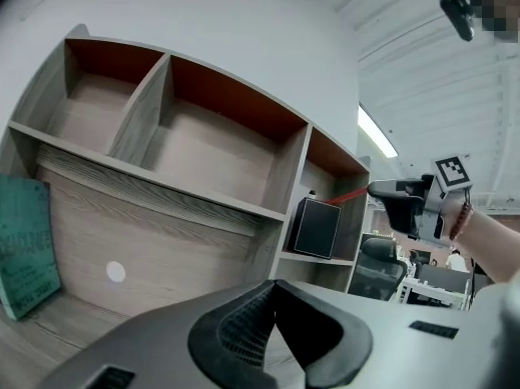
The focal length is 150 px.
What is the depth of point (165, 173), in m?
0.287
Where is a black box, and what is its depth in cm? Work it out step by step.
Position in the image: (317, 228)
Opposite edges: (308, 255), (320, 202)
Span in pixels = √((320 − 308)² + (255 − 202)²) = 54 px
True span ≈ 11.4 cm
Depth = focal length × true span / span in pixels = 150 × 11.4 / 54 = 31.7 cm
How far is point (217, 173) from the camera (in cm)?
33.9
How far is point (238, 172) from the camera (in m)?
0.362
